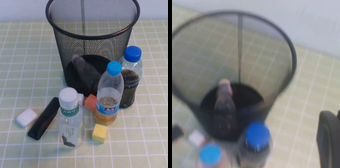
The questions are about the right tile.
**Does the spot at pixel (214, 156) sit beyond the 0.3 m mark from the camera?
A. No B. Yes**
B

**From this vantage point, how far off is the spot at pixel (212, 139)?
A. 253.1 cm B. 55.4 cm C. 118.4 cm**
B

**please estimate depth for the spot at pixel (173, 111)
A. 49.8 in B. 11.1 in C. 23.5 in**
C

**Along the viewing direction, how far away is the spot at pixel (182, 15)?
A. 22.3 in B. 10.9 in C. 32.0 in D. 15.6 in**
C

